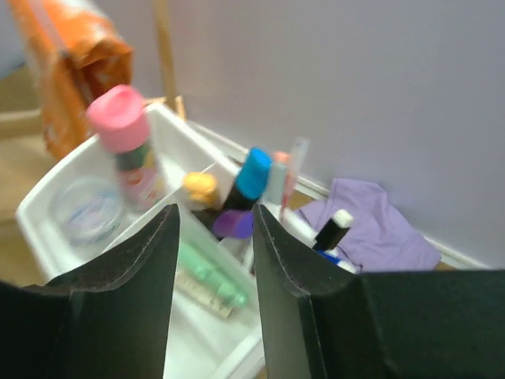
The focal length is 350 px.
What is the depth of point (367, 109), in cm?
49.5
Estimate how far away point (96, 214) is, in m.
0.30
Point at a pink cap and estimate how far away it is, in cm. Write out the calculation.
Pixel: (116, 114)
Opposite edges: (106, 93), (138, 146)
Apparent size = √((138 - 106)² + (146 - 93)²) = 62 px
Actual size ≈ 4.6 cm
Depth = focal length × actual size / apparent size = 350 × 4.6 / 62 = 26.0 cm
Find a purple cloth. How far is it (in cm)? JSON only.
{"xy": [381, 242], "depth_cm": 52.5}
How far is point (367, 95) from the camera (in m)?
0.48
